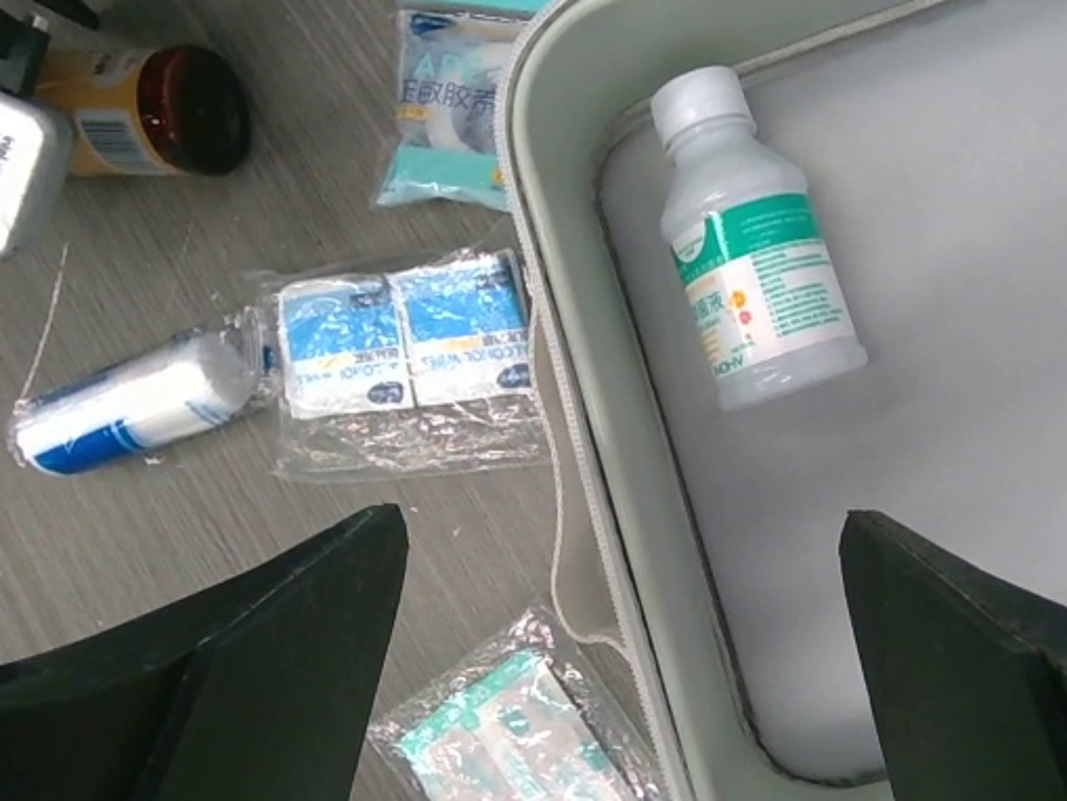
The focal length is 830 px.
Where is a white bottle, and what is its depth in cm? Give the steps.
Position in the image: (738, 219)
Edge pixels: (689, 75), (797, 388)
Size in the image = sqrt((797 - 689)^2 + (388 - 75)^2) = 331 px
Actual size: about 10.0 cm
Depth = focal length * actual size / size in the image = 830 * 10.0 / 331 = 25.1 cm
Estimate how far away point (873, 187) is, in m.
0.269
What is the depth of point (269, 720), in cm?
9.6
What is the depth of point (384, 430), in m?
0.306
